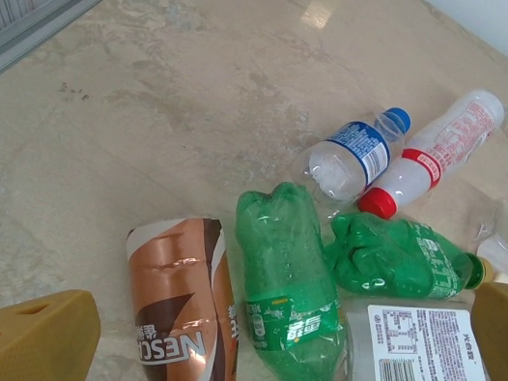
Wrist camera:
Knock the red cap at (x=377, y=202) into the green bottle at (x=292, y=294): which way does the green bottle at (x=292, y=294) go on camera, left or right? Left.
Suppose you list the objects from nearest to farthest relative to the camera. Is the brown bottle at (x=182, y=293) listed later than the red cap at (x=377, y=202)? No.
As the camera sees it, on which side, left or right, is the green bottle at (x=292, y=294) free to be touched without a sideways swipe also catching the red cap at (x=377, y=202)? Left.
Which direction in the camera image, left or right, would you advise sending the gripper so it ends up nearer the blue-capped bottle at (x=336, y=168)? Right.
